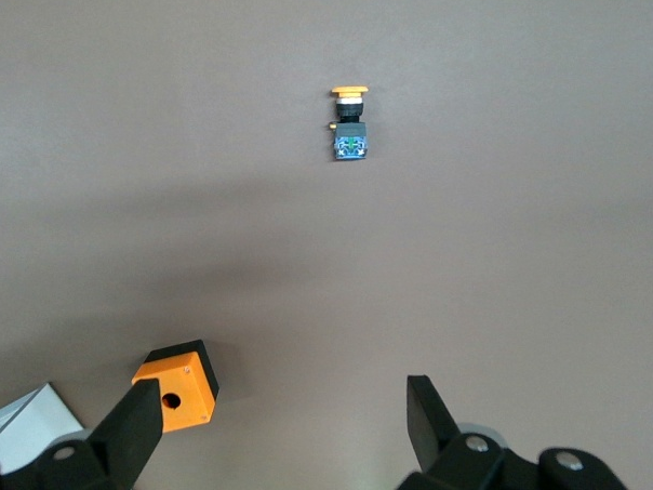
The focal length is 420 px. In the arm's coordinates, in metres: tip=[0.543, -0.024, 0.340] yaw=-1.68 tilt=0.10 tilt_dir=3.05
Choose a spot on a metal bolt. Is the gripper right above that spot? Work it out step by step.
Metal bolt: pixel (567, 460)
Spot straight below the gripper: (299, 219)
Gap right in the picture: about 0.069 m
Gap up in the picture: about 0.021 m (as if seen from straight overhead; perspective puts the point's pixel below the landing spot)
Picture right, in the arm's axes = (cos(yaw), sin(yaw)) = (cos(-1.68), sin(-1.68)) = (-0.109, -0.994)
Picture up, in the arm's axes = (-sin(yaw), cos(yaw)) = (0.994, -0.109)
Move = gap right * picture right + gap up * picture up = 0.069 * (-0.109, -0.994) + 0.021 * (0.994, -0.109) = (0.013, -0.071) m
New position = tip + move = (0.543, -0.024) + (0.013, -0.071) = (0.556, -0.095) m
Length of the move = sqrt(0.013^2 + (-0.071)^2) = 0.072 m
Lined up (within 0.02 m)? 0.072 >= 0.02, so no
